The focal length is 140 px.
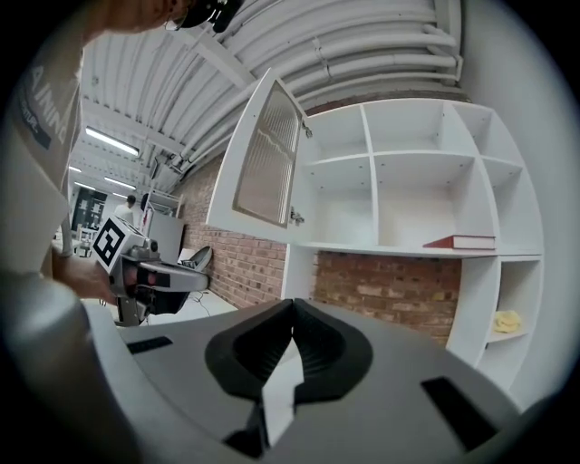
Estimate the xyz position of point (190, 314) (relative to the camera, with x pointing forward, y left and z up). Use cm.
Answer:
(67.7, 65.7, -53.4)

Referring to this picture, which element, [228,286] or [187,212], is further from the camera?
[187,212]

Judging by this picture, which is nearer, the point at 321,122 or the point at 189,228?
the point at 321,122

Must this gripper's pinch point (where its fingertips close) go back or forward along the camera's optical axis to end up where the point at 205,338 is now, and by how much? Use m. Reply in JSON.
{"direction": "back", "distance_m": 0.066}

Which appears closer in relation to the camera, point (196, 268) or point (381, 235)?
point (381, 235)

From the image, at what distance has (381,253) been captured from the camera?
42.5cm

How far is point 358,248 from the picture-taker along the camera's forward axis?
1.170 feet

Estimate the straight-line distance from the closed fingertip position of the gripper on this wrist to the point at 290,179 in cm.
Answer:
43.1

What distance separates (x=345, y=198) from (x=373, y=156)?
27.1 cm

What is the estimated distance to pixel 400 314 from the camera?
471mm

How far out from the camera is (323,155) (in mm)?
742

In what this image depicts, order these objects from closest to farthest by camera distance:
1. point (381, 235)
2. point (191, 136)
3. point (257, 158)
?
point (257, 158) → point (381, 235) → point (191, 136)

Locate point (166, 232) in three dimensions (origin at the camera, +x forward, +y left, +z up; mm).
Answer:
(1548, 1823, 0)

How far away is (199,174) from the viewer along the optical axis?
202.6 centimetres

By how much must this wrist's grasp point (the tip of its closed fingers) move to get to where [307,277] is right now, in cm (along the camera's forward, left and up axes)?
(51.8, -7.9, -16.3)

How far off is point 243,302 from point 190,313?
0.39 m

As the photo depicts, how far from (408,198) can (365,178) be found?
224 millimetres

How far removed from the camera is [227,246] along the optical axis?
1176 millimetres

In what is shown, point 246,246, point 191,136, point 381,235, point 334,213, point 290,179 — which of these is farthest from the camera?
point 191,136

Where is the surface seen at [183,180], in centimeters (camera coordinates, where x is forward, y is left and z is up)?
(263.1, 261.0, 123.9)

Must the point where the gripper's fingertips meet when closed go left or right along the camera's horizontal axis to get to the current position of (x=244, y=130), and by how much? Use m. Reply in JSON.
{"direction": "left", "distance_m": 0.115}

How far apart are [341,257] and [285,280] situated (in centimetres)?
34.4

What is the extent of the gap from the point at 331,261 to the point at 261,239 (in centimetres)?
52.4

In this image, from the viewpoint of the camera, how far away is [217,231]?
51.25 inches

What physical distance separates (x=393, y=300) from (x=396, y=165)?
57.5cm

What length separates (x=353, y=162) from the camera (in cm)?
44.3

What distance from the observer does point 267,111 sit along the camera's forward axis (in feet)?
1.14
